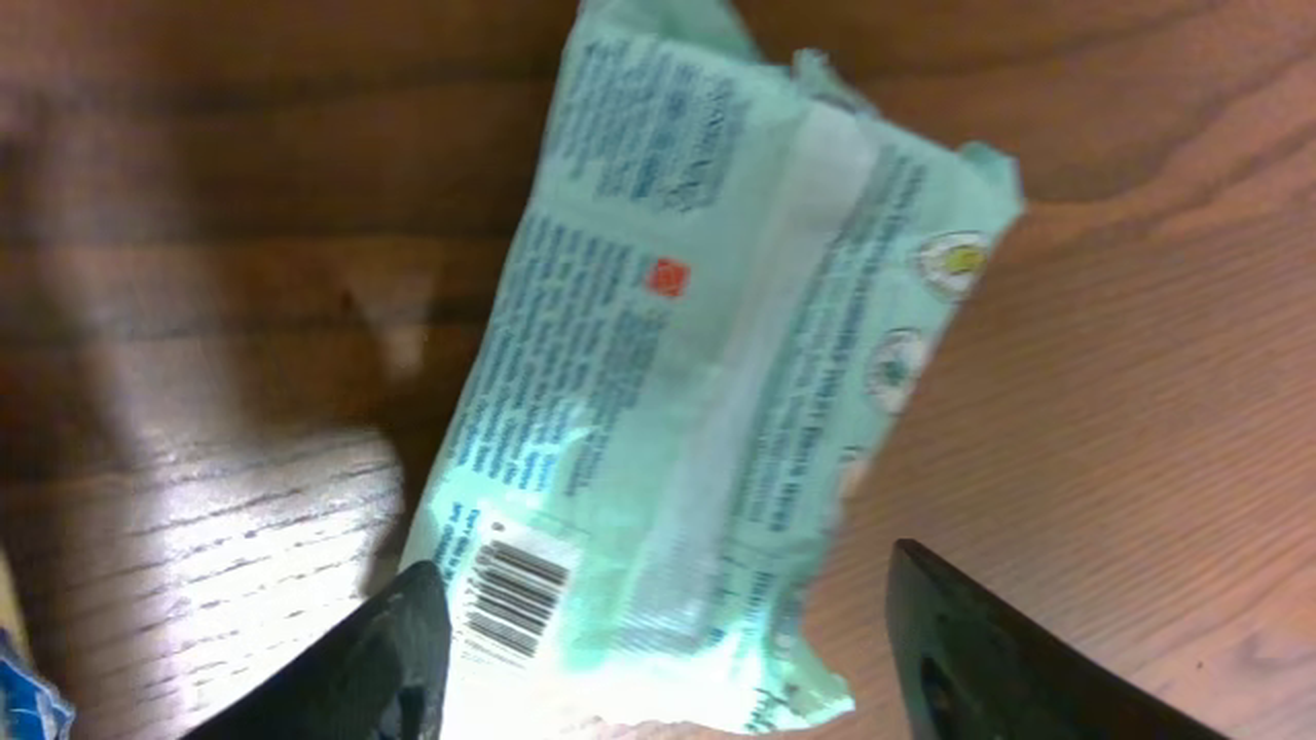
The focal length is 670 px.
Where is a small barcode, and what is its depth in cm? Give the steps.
Position in the image: (519, 582)
Edge pixels: (470, 588), (549, 621)
Size in pixels = √((549 - 470)² + (621 - 588)²) = 86 px
True size ≈ 1.3 cm
Depth = focal length · true size / size in pixels = 670 · 1.3 / 86 = 10.1 cm
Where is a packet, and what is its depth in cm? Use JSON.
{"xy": [755, 235], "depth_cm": 9.4}
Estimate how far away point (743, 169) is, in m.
0.094
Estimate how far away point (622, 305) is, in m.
0.097
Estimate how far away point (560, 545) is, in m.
0.101
